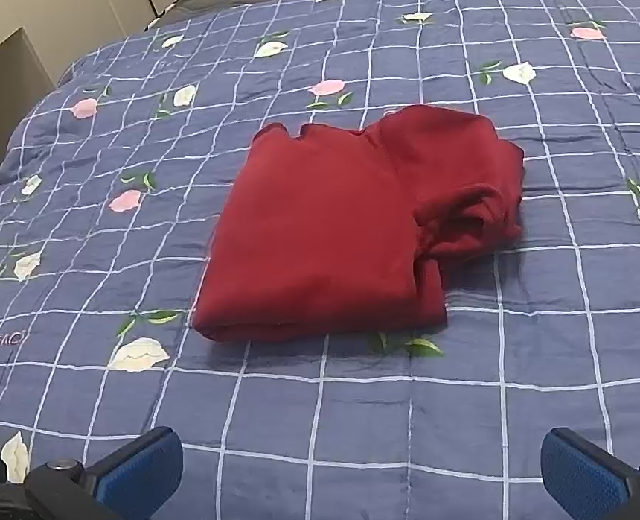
Work out how far the point at 449,141 is from the camera's viewpoint. (Unit: centimetres) -> 50.5cm
I'd like the distance from the camera to the point at 635,211. (Unit: centimetres) -> 45.6cm
From the point at 583,26, how far is the point at 449,141 in centimetres? -> 41.5cm
How far back from the point at 205,323 is the point at 583,26 along the optical axis in centimetres? -> 26.6cm
When you look at this photo, can you tell me which of the two, the point at 148,18 or the point at 28,81, is positioned farther away from the camera that took it? -> the point at 148,18
How far is the point at 109,204 from me, looking through this camera in centimetres? -> 71.6cm
